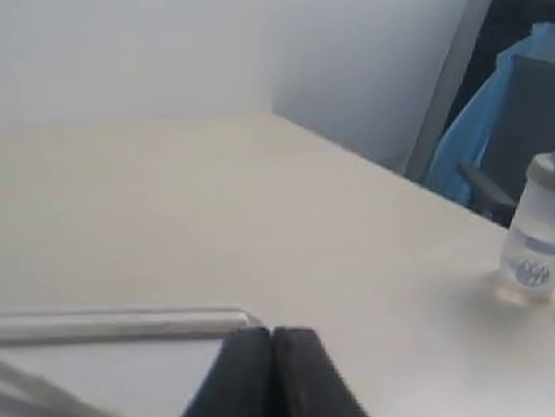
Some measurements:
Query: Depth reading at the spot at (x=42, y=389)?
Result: approximately 45.2 cm
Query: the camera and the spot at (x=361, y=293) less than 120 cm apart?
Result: yep
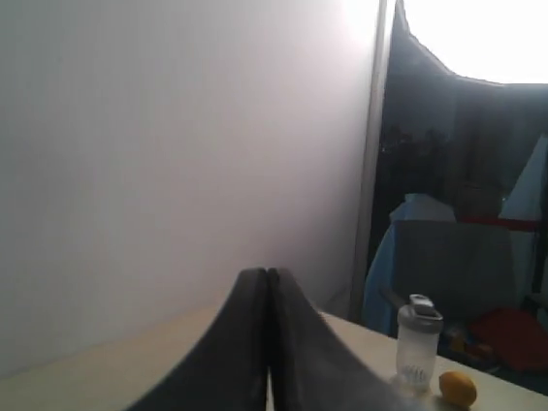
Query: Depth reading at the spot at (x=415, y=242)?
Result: approximately 174.4 cm
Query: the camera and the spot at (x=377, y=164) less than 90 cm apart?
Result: nope
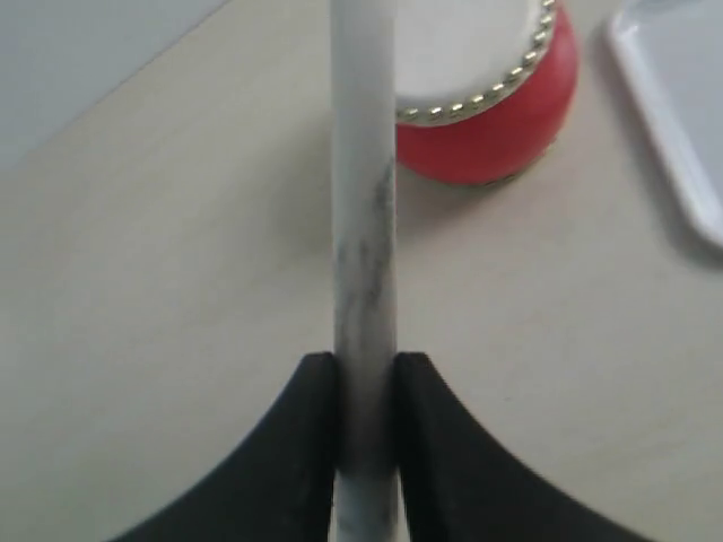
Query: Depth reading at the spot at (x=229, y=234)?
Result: approximately 45.9 cm
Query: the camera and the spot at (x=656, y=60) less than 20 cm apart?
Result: nope
